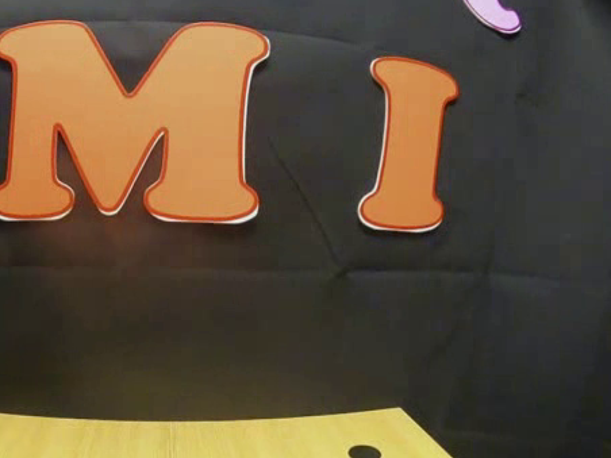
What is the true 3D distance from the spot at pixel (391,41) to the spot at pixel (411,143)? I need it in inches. 7.0 inches.
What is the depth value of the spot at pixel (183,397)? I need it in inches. 23.7 inches.
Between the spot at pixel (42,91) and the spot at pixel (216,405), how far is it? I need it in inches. 23.1 inches.
